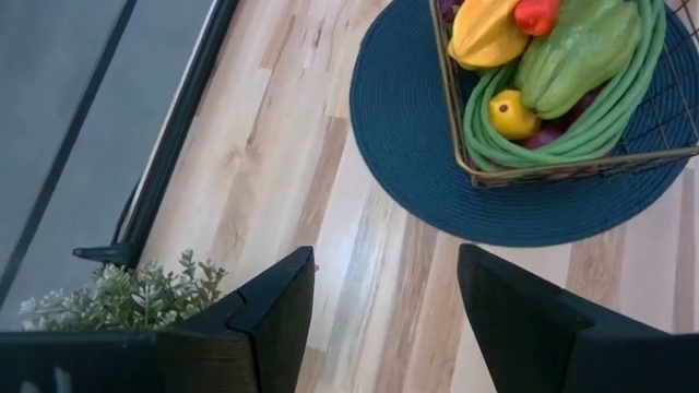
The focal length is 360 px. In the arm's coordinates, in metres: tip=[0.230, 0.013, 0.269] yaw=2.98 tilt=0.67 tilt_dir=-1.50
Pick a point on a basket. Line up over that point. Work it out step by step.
Basket: pixel (629, 158)
Where the gripper would land: (411, 295)
Error right in the image ≈ 0.163 m
Error up in the image ≈ 0.088 m
Image right, in the arm's axes = (cos(yaw), sin(yaw)) = (cos(2.98), sin(2.98)) = (-0.987, 0.161)
Image up, in the arm's axes = (-sin(yaw), cos(yaw)) = (-0.161, -0.987)
Move = error right × image right + error up × image up = 0.163 × (-0.987, 0.161) + 0.088 × (-0.161, -0.987) = (-0.175, -0.061) m
Goal = tip + move = (0.230, 0.013) + (-0.175, -0.061) = (0.055, -0.048) m
Distance to move = √((-0.175)² + (-0.061)²) = 0.185 m
Already lined up (within 0.02 m)? 0.185 ≥ 0.02, so no
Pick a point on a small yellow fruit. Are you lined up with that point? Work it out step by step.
Small yellow fruit: pixel (516, 121)
Where the gripper would land: (411, 295)
Error right in the image ≈ 0.104 m
Error up in the image ≈ 0.150 m
Image right, in the arm's axes = (cos(yaw), sin(yaw)) = (cos(2.98), sin(2.98)) = (-0.987, 0.161)
Image up, in the arm's axes = (-sin(yaw), cos(yaw)) = (-0.161, -0.987)
Move = error right × image right + error up × image up = 0.104 × (-0.987, 0.161) + 0.150 × (-0.161, -0.987) = (-0.127, -0.131) m
Goal = tip + move = (0.230, 0.013) + (-0.127, -0.131) = (0.103, -0.118) m
Distance to move = √((-0.127)² + (-0.131)²) = 0.182 m
Lined up (within 0.02 m)? 0.182 ≥ 0.02, so no
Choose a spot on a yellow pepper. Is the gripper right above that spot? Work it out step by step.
Yellow pepper: pixel (488, 42)
Where the gripper would land: (411, 295)
Error right in the image ≈ 0.086 m
Error up in the image ≈ 0.226 m
Image right, in the arm's axes = (cos(yaw), sin(yaw)) = (cos(2.98), sin(2.98)) = (-0.987, 0.161)
Image up, in the arm's axes = (-sin(yaw), cos(yaw)) = (-0.161, -0.987)
Move = error right × image right + error up × image up = 0.086 × (-0.987, 0.161) + 0.226 × (-0.161, -0.987) = (-0.121, -0.209) m
Goal = tip + move = (0.230, 0.013) + (-0.121, -0.209) = (0.109, -0.196) m
Distance to move = √((-0.121)² + (-0.209)²) = 0.241 m
Lined up (within 0.02 m)? 0.241 ≥ 0.02, so no
